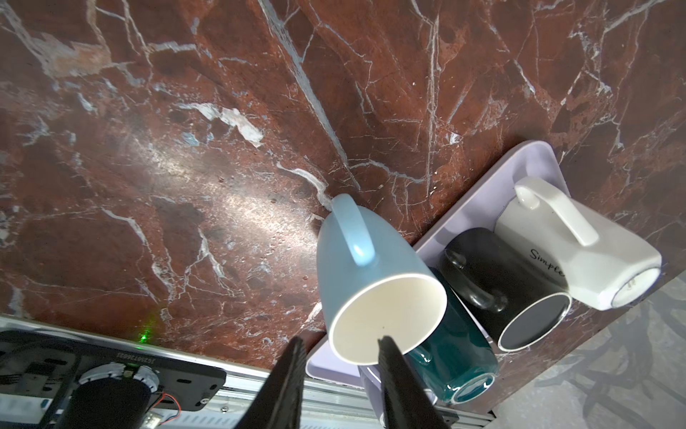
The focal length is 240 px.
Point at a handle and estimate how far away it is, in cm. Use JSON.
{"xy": [534, 190], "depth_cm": 23.3}
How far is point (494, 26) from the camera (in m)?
0.187
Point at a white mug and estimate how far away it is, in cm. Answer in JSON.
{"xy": [577, 246], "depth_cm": 22.0}
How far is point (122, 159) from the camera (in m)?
0.166
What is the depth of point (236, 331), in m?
0.273
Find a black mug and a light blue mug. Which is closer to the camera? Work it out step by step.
Black mug: pixel (518, 301), depth ≈ 21.5 cm
Light blue mug: pixel (377, 267), depth ≈ 14.0 cm
Compare the depths: 14.0 < 21.5
Closer to the camera: light blue mug
